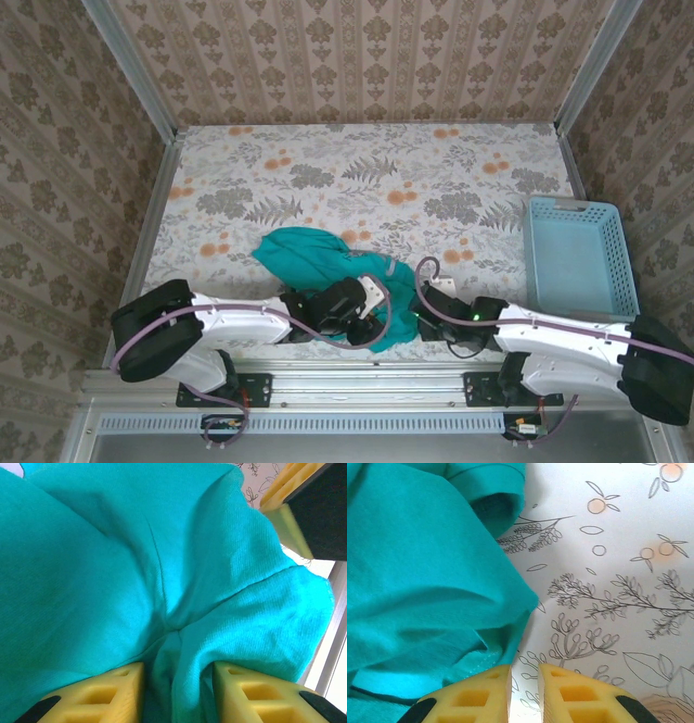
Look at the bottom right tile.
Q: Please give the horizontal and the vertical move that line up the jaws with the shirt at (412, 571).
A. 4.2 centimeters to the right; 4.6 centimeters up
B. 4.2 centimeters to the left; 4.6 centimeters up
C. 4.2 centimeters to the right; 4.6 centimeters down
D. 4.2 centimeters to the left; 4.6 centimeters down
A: B. 4.2 centimeters to the left; 4.6 centimeters up
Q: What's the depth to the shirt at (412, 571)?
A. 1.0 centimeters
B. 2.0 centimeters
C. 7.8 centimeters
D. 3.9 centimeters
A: C. 7.8 centimeters
